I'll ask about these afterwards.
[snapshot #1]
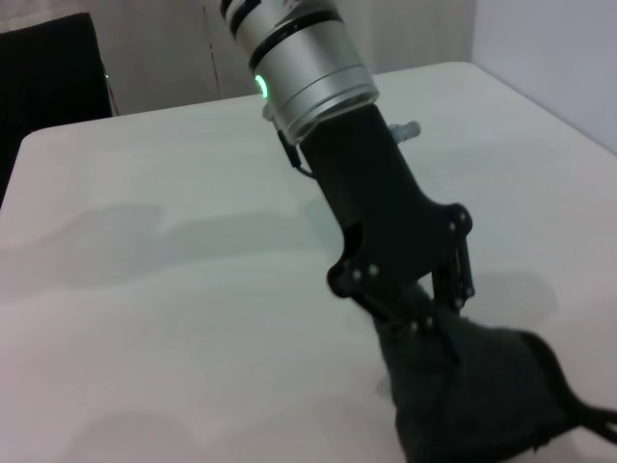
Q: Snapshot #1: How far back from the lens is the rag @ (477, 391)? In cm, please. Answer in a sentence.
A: The z-distance from the camera to the rag @ (477, 391) is 26.1 centimetres.
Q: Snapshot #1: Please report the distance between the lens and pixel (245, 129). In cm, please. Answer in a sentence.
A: Pixel (245, 129) is at a depth of 66.6 centimetres.
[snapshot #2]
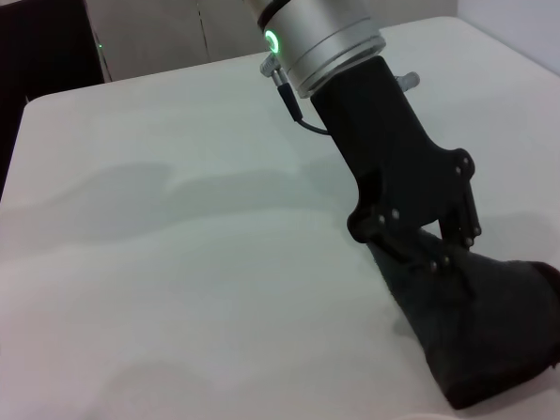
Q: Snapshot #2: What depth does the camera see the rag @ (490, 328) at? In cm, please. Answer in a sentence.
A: The rag @ (490, 328) lies at roughly 30.0 centimetres from the camera.
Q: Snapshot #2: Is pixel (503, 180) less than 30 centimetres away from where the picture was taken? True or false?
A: false
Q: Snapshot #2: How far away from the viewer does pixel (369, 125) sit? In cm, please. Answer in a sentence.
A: The image puts pixel (369, 125) at a depth of 30.2 centimetres.
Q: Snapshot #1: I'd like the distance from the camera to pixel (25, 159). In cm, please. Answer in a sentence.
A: The camera is separated from pixel (25, 159) by 63.4 centimetres.
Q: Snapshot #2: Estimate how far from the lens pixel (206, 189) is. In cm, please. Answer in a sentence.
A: From the lens, pixel (206, 189) is about 51.4 centimetres away.
